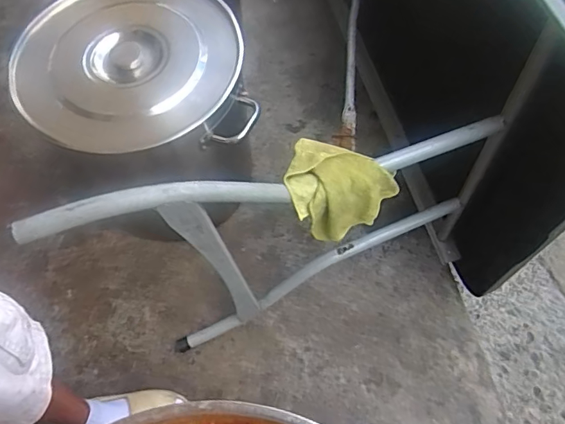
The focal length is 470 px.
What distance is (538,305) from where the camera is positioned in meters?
1.283

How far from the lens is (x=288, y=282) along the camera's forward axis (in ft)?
3.346

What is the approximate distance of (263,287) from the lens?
116.3 cm

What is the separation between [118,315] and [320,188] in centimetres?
69.1

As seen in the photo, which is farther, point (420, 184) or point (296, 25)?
point (296, 25)

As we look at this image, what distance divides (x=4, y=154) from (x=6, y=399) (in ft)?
3.053

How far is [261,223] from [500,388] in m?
0.726

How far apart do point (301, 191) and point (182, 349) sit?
22.81 inches

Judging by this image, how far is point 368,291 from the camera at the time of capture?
1178mm

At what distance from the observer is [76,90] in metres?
0.879

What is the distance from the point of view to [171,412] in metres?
0.466

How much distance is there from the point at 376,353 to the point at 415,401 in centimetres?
13.1

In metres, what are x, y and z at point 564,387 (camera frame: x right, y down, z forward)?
(0.709, 0.441, 1.184)

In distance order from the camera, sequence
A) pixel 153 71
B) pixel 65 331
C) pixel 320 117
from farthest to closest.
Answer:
pixel 320 117 → pixel 65 331 → pixel 153 71

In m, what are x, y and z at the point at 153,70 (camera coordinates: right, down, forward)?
(-0.252, -0.276, 0.922)

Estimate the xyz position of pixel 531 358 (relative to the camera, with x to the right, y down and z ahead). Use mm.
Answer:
(643, 379, 1218)

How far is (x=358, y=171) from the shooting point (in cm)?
72.6

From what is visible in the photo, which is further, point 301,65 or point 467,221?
point 301,65

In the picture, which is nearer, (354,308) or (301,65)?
(354,308)

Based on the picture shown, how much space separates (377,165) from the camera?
2.415 feet

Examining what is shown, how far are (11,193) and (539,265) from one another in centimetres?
150.3

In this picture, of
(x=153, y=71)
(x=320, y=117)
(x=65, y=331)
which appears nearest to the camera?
(x=153, y=71)

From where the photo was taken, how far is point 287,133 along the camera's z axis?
1.394 m
